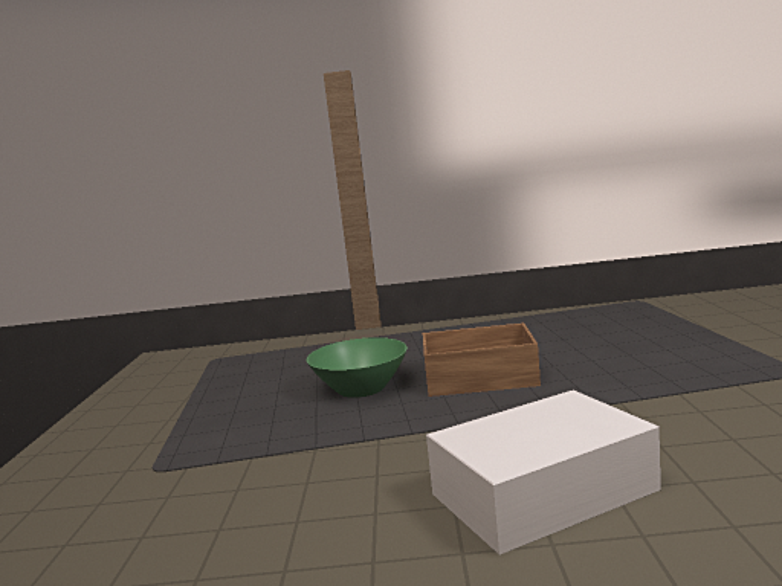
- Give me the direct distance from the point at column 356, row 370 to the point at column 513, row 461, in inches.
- 10.5 in
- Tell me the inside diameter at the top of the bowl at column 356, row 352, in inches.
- 4.3 in
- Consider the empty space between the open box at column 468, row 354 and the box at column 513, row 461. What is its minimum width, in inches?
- 5.4 in
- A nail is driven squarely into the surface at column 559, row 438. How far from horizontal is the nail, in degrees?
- 90 degrees
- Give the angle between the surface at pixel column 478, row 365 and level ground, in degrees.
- 90 degrees
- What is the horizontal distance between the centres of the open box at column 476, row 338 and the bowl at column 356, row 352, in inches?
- 5.2 in
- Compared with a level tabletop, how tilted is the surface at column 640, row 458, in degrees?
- 90 degrees
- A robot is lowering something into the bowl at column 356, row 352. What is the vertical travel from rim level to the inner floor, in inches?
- 1.5 in
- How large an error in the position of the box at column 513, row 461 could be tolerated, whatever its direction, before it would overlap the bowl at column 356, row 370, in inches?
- 7.5 in
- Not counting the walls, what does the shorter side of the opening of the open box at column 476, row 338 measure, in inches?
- 3.0 in
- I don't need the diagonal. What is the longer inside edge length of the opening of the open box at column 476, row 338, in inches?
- 4.3 in
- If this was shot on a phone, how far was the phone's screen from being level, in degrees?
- 78 degrees
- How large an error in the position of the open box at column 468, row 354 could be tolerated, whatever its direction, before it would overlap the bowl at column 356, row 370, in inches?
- 0.7 in
